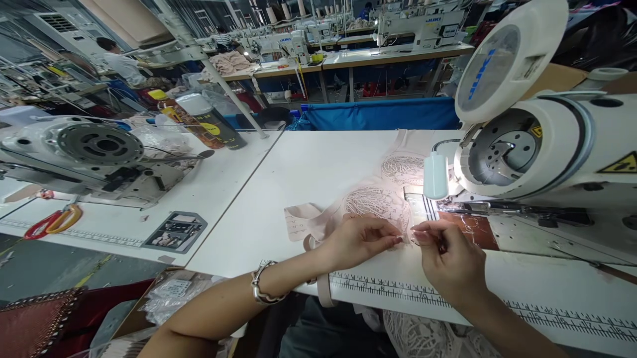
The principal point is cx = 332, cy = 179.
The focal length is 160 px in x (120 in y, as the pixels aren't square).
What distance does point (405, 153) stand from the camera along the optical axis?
0.42m

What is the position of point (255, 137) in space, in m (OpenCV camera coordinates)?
(-0.281, -0.201, 0.570)

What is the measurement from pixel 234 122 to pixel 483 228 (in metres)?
1.03

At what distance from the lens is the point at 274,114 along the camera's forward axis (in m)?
0.71

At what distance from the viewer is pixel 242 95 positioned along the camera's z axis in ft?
6.56

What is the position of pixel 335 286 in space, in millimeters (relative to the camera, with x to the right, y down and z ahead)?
(3, 221, 243)

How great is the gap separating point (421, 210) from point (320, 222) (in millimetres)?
201

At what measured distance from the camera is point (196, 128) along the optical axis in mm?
468

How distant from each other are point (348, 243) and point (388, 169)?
24.7 cm

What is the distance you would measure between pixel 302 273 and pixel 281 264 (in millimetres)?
41

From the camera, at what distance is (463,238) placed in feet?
0.58

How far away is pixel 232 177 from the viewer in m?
0.44

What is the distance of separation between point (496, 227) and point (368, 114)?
672mm

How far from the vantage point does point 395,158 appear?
1.317 ft

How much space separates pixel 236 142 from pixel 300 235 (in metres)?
0.46

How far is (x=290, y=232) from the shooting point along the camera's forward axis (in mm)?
304

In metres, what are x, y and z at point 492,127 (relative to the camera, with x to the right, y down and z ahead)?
(0.180, -0.077, 0.177)

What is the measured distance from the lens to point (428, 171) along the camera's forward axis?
0.719ft
